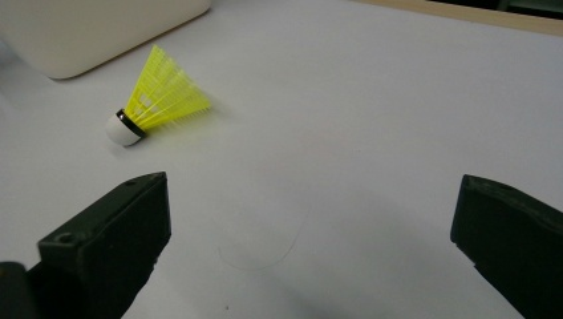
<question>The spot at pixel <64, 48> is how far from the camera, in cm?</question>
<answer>30.4 centimeters</answer>
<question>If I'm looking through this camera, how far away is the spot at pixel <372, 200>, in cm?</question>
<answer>17.9 centimeters</answer>
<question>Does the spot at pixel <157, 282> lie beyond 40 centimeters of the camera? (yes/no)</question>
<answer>No</answer>
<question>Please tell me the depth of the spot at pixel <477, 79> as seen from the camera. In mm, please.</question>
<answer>249 millimeters</answer>
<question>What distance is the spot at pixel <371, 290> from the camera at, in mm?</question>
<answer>144 millimeters</answer>
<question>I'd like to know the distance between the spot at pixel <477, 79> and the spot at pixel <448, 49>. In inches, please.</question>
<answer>2.1 inches</answer>
